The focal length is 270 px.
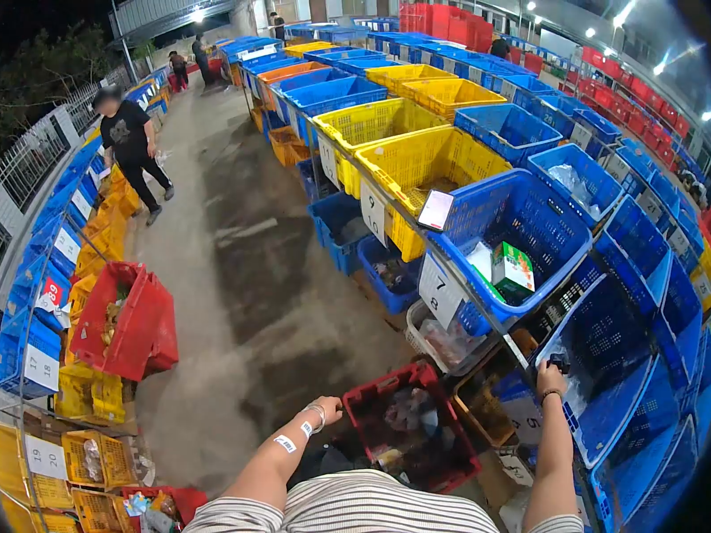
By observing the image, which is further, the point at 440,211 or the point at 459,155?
the point at 459,155

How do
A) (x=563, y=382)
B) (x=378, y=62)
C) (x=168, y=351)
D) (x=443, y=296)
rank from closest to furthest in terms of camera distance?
1. (x=563, y=382)
2. (x=443, y=296)
3. (x=168, y=351)
4. (x=378, y=62)

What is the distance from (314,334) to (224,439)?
0.81m

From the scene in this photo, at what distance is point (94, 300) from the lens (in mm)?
943

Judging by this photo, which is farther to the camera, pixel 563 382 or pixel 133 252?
pixel 133 252

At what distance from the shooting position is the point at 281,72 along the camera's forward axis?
1834 mm

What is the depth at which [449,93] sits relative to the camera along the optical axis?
1457mm

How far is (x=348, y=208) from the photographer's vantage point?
1716mm

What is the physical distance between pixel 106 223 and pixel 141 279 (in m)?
1.53

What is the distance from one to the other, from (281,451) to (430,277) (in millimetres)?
661

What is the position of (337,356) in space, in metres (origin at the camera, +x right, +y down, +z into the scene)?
(-0.092, 0.498, 1.452)

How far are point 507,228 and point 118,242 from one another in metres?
2.94

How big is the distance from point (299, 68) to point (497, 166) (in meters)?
1.80

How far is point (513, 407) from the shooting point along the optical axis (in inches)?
27.03

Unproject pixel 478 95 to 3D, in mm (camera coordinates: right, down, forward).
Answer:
(789, -1047, 1333)

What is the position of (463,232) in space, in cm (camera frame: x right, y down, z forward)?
(41.1, -12.7, 97.9)

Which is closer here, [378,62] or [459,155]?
[459,155]

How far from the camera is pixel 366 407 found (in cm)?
113.2

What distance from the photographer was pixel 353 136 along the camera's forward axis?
1356 millimetres

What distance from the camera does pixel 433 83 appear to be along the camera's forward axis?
138.0 centimetres

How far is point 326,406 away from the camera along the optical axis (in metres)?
0.58

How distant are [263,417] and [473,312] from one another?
1162mm

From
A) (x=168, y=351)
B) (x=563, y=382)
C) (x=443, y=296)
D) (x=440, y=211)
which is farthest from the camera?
(x=168, y=351)
